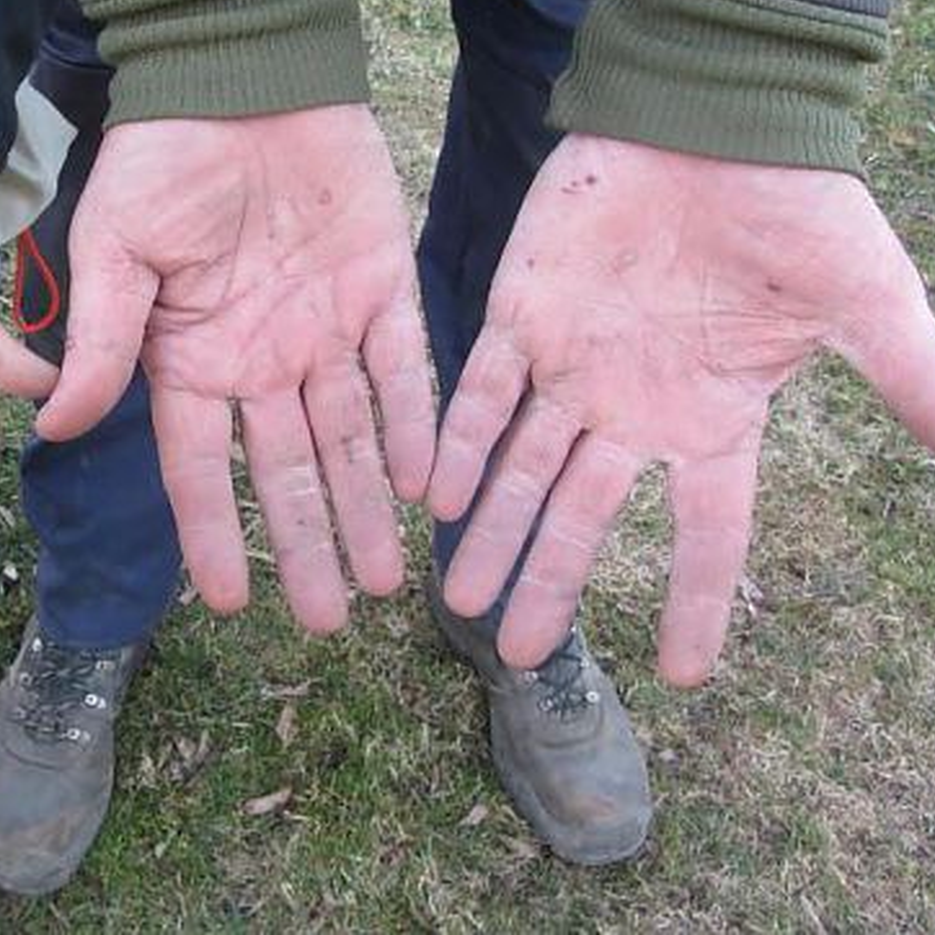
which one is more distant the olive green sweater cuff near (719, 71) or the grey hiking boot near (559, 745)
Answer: It would be the grey hiking boot.
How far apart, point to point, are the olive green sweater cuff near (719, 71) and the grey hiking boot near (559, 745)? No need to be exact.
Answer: About 48 centimetres apart.
